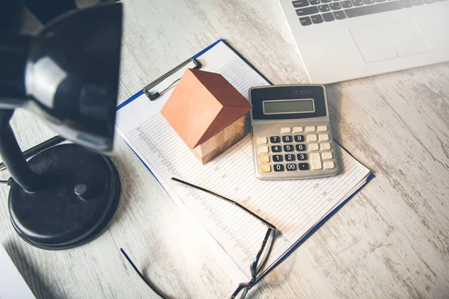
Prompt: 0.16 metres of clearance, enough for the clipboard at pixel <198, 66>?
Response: No.

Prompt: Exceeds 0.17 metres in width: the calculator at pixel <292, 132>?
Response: No.

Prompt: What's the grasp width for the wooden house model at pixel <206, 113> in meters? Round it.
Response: 0.09

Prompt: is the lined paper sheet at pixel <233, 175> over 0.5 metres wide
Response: No.

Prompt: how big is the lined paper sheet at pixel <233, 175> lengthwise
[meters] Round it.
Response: 0.28

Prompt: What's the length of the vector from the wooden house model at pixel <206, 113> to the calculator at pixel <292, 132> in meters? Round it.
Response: 0.13

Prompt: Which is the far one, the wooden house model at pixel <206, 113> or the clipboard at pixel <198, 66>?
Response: clipboard

